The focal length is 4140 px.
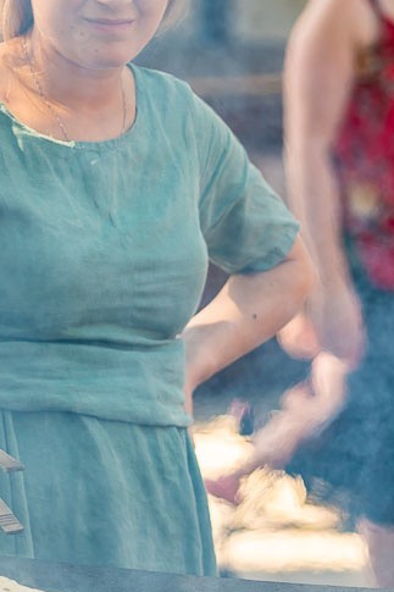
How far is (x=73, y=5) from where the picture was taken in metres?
4.36

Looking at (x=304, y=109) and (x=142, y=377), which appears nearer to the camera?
(x=142, y=377)

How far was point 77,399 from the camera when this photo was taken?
448 centimetres

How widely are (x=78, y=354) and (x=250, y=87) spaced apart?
10327mm

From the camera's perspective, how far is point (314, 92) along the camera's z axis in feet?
28.7

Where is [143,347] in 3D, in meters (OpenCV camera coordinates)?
(-0.06, 0.06, 4.57)

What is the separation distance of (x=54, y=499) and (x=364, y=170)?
4.39 meters

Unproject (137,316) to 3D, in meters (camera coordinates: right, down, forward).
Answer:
(-0.06, 0.02, 4.49)

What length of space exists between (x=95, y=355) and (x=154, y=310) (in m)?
0.08

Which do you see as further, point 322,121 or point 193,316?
point 322,121

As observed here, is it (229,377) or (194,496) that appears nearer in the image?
(194,496)

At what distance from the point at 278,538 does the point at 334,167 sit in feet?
14.5

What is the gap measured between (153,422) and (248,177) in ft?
1.36

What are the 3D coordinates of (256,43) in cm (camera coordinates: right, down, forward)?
(32, -133, 2195)

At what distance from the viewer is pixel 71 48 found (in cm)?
441

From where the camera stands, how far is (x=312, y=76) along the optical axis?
874 cm

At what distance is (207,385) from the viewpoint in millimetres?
9830

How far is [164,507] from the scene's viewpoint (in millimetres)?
4670

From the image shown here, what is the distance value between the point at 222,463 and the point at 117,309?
205 inches

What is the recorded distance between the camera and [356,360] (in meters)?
8.73

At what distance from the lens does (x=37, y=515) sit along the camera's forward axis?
4.55 m
